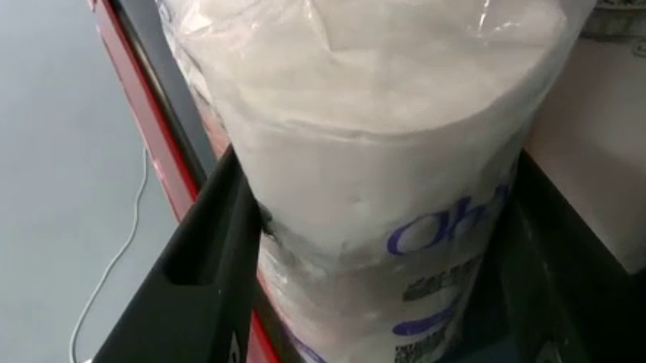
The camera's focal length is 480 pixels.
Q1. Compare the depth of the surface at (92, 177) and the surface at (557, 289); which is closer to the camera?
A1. the surface at (557, 289)

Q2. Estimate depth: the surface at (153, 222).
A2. 1.32 m

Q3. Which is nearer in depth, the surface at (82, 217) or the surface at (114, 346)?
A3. the surface at (114, 346)

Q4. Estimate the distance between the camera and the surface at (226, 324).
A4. 0.08 m

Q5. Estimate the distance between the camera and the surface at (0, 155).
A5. 1.52 m

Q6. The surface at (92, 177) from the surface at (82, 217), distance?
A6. 0.14 m

